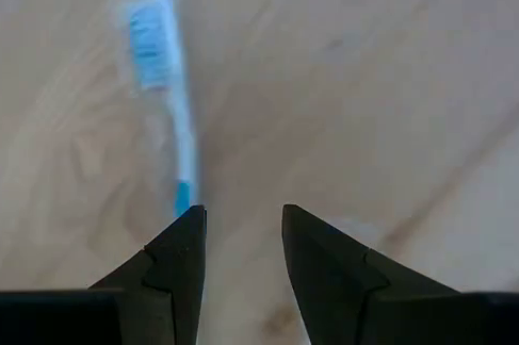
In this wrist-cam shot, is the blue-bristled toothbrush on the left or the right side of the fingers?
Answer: Left.
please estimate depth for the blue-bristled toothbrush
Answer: 12.9 cm.
